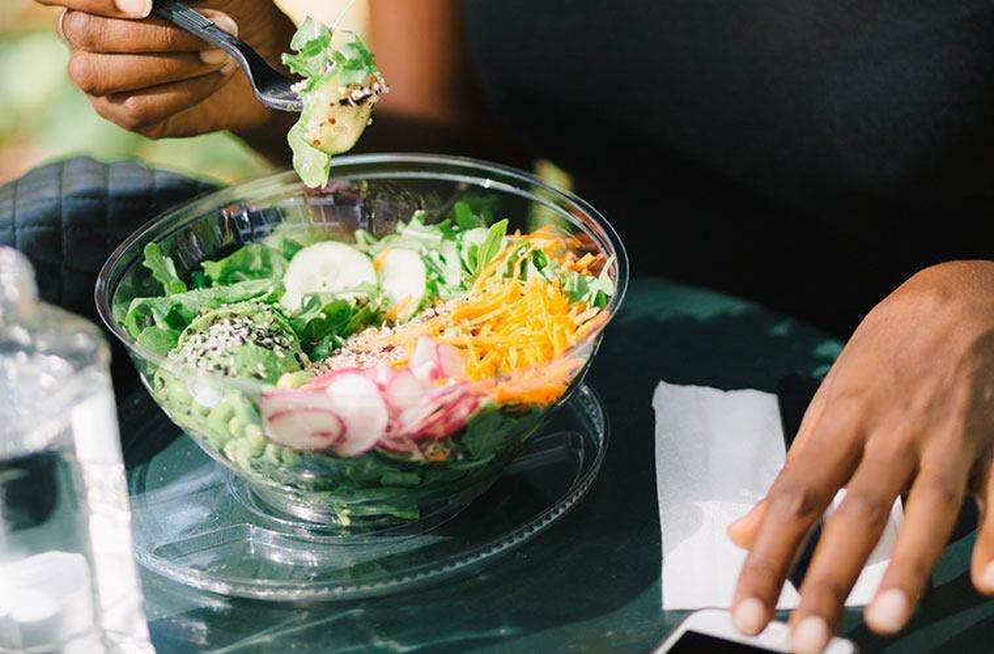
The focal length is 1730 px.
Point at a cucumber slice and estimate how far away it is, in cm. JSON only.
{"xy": [325, 271], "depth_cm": 76.1}
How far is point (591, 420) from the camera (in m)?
0.76
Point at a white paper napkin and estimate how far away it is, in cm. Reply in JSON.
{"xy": [723, 489], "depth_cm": 71.8}
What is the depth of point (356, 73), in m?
0.72
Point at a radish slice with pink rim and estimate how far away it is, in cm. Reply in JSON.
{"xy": [357, 412], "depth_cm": 62.9}
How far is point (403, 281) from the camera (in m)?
0.76
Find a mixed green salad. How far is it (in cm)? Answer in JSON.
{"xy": [366, 332], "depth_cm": 72.6}
